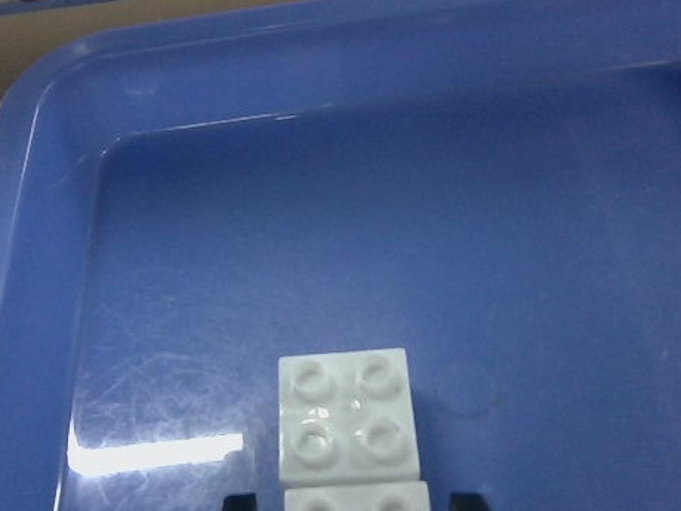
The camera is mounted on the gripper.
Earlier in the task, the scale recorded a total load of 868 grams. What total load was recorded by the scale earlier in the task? 868 grams
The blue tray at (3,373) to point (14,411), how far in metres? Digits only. 0.010
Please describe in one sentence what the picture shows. The picture shows a white studded toy block inside a shiny blue tray, with part of another white block at the bottom edge between dark gripper tips.
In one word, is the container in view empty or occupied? Occupied
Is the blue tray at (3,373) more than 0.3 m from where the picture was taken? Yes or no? No.
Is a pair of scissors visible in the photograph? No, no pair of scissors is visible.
